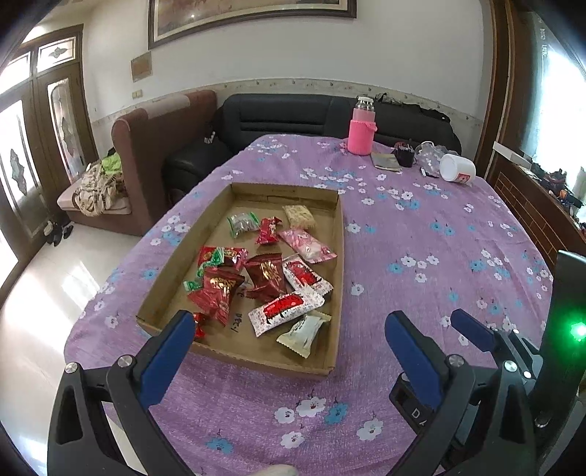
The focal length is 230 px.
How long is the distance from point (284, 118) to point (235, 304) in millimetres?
1547

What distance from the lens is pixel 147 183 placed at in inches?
45.51

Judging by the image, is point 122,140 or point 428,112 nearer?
point 122,140

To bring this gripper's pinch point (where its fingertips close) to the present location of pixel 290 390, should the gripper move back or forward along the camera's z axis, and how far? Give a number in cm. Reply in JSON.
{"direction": "forward", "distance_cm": 5.2}

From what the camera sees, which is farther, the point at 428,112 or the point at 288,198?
the point at 428,112

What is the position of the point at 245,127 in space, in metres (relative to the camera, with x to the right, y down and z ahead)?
(-0.342, -0.890, 1.502)

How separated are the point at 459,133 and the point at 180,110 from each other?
2.192 meters

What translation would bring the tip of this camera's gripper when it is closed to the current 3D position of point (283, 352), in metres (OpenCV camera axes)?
(-0.007, 0.074, 0.082)

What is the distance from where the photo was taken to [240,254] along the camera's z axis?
0.969 ft

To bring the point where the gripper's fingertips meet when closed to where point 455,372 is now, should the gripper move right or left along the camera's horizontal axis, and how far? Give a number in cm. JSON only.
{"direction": "right", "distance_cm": 6.1}

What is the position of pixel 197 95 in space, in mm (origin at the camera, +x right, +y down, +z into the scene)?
(-729, -1166, 1349)

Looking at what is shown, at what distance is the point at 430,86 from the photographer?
117.5cm

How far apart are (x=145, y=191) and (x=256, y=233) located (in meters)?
1.224

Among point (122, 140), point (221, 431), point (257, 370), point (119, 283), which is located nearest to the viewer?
point (221, 431)

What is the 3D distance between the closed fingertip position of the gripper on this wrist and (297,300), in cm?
10.6

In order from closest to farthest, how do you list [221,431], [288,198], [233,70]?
[221,431] → [288,198] → [233,70]

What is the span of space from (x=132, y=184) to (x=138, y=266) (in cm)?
119.7

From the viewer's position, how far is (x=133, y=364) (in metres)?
0.061

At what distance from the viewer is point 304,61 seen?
130.4 centimetres

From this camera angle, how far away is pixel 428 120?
4.007 feet

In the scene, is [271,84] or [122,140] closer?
[122,140]

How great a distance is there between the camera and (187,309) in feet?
0.800

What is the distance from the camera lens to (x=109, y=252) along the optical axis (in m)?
1.336

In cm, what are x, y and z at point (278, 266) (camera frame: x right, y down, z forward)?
(-1.5, 2.5, 27.7)

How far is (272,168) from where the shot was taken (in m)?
0.519

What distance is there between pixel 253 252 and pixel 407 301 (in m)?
0.222

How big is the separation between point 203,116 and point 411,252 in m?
1.759
